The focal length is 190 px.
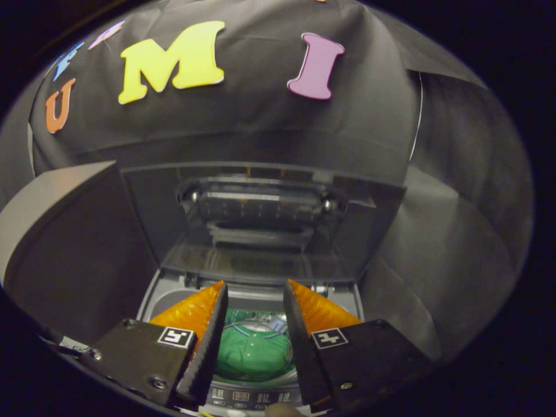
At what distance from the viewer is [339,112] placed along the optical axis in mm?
463

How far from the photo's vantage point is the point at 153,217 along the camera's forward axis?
0.697ft

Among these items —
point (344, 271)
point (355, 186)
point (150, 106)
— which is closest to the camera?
point (355, 186)

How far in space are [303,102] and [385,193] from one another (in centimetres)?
41.5

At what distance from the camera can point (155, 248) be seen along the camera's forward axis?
0.817 ft

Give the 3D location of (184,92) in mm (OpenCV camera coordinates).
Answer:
(-254, -382, 378)

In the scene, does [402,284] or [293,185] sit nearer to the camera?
[293,185]

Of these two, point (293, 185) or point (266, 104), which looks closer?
point (293, 185)

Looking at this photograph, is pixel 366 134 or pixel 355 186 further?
pixel 366 134

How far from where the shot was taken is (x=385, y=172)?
516 mm

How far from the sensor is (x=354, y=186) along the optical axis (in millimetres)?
191

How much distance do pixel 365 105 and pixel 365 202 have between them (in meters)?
0.452

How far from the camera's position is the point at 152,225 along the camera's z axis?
0.222 metres

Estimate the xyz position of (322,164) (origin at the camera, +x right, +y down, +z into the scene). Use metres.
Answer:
(0.140, -0.157, 0.557)

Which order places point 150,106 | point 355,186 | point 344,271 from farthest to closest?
point 150,106 > point 344,271 > point 355,186

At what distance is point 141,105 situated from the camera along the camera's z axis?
0.364 m

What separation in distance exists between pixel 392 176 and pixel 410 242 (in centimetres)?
24.3

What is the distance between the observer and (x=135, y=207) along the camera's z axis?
200 mm

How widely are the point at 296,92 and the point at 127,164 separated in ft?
2.037

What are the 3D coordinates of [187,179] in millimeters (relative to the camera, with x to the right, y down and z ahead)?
(-97, -37, 182)

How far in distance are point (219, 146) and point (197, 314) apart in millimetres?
522

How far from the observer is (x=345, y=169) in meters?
0.550

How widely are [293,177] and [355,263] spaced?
0.187 m
